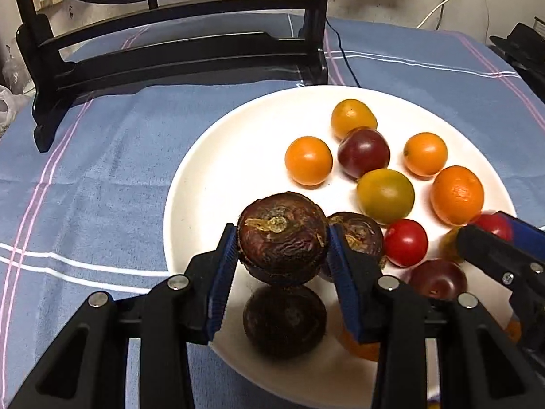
What would you say the width of the dark brown fruit seen at (x=282, y=231) is? Measure in cm. A rough figure will do. Just the number. 4
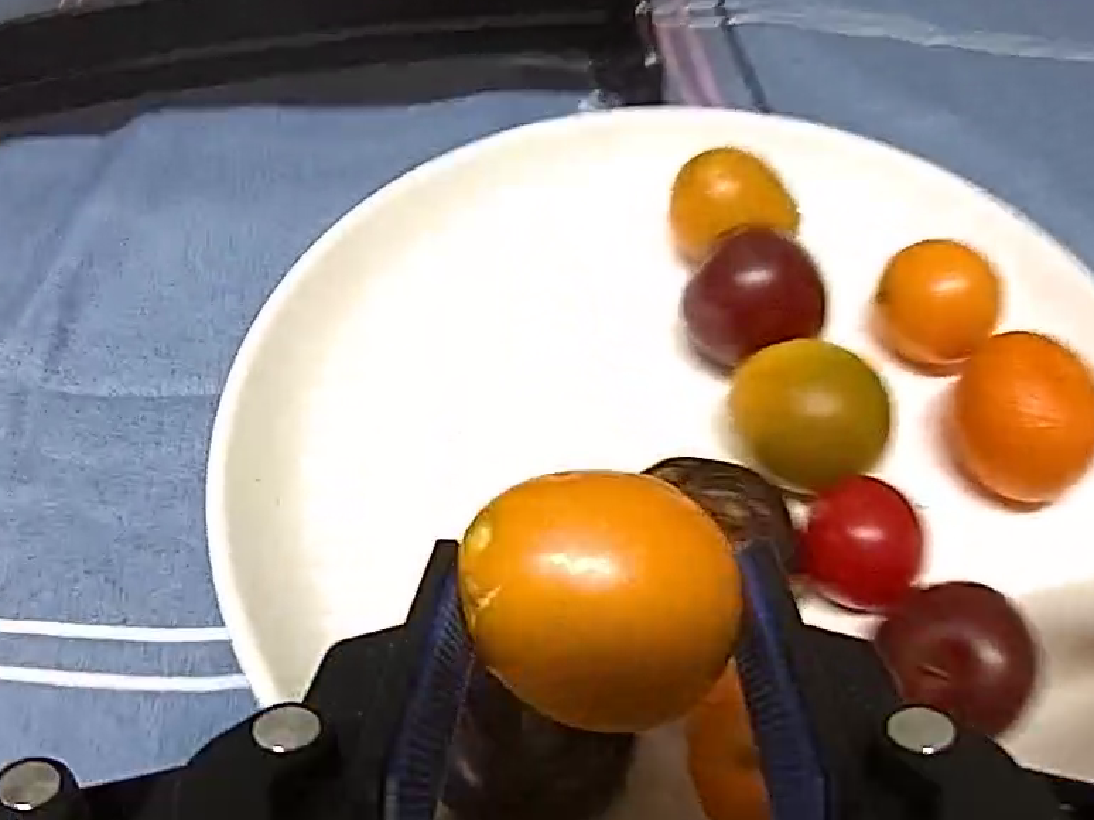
What would you say the width of the orange seen at (x=600, y=586) is? Measure in cm. A rough figure will do. Just the number. 3
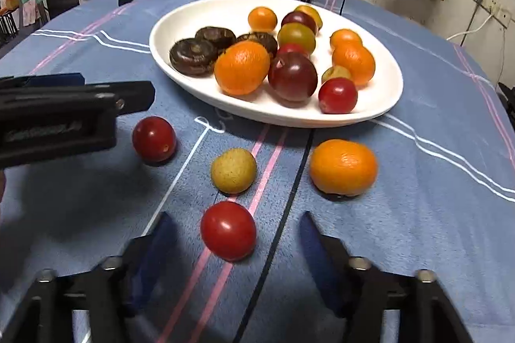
What would you say the width of the red tomato seen at (x=227, y=227) is? Measure in cm. A rough figure will do. Just the number. 3
